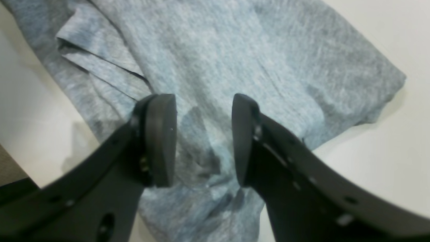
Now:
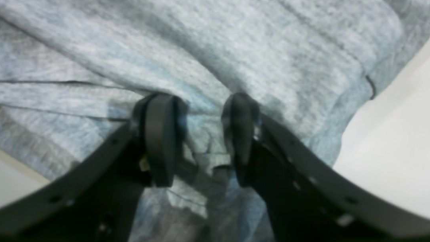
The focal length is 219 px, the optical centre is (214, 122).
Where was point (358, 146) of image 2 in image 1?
hidden
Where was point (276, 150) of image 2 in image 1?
on the gripper
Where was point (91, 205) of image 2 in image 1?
on the gripper
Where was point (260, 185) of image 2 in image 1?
on the gripper
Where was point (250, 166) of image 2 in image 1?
on the gripper
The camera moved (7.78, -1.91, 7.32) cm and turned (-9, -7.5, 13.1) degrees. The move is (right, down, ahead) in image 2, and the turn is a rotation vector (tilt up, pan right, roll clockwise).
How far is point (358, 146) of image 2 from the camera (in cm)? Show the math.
In image 1: hidden, so can't triangulate
Depth by eye ≈ 12.2 cm
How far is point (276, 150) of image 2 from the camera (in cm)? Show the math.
In image 1: it moves with the camera, so can't triangulate
Depth by eye ≈ 7.6 cm
